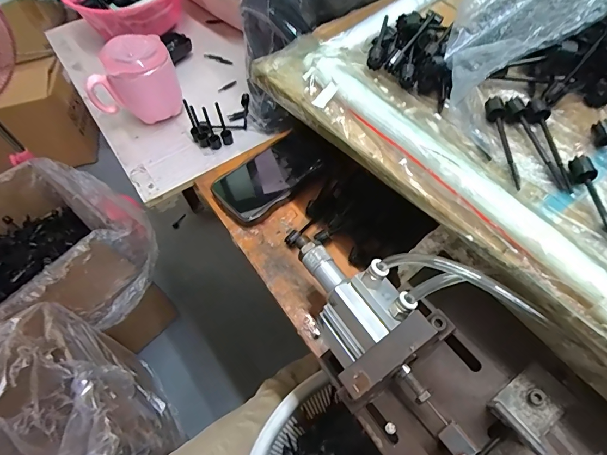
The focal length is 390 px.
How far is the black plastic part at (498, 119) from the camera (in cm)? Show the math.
Edge pixels: (496, 95), (516, 189)
Actual size ~ 7.2 cm
Apparent size = sqrt((516 - 496)**2 + (189 - 95)**2) = 96 px
Distance from the camera = focal length * actual size / apparent size = 390 * 7.2 / 96 = 29.2 cm
